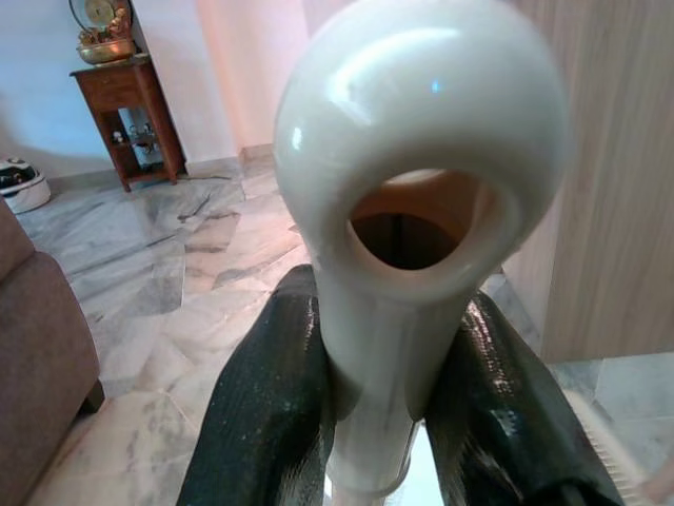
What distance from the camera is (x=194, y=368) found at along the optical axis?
1.090 meters

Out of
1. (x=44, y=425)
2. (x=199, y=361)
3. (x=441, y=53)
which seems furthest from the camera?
(x=199, y=361)

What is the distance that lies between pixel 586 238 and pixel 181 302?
1.124 m

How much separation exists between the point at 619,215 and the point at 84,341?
3.643 ft

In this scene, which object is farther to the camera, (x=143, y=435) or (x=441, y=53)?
(x=143, y=435)

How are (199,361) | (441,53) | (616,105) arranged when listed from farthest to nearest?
(199,361)
(616,105)
(441,53)

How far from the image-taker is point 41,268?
851mm

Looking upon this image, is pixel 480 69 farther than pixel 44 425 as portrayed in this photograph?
No

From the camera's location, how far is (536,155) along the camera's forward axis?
60 mm

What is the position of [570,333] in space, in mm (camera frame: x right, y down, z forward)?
(485, 172, 906)

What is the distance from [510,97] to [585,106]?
0.730m

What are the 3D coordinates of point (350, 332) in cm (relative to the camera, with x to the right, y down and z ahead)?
(0.1, 1.1, 6.1)

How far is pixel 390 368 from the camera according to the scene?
2.53 inches

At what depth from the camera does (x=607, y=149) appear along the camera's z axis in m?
0.704

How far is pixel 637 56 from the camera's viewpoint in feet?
2.028

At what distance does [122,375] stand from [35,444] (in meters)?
0.311

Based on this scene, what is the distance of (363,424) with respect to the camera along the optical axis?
78mm

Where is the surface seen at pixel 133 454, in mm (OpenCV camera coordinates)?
(-435, 424, 896)

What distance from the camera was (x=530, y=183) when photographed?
2.46 inches

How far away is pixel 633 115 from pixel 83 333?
1126 millimetres

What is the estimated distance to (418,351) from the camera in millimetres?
63

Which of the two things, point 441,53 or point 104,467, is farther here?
point 104,467

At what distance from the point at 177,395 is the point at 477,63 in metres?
1.109
